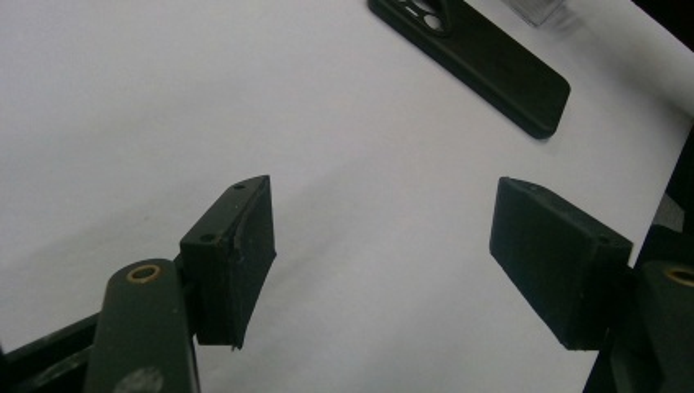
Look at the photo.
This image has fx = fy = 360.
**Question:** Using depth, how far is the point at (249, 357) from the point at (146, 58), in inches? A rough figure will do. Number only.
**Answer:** 6

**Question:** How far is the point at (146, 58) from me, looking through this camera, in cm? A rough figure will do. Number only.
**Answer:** 17

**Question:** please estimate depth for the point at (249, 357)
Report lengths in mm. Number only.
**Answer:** 131

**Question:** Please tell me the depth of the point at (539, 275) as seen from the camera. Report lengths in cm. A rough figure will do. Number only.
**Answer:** 9

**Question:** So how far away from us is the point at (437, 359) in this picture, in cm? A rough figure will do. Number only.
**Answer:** 15

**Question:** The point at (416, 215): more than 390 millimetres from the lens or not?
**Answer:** No.

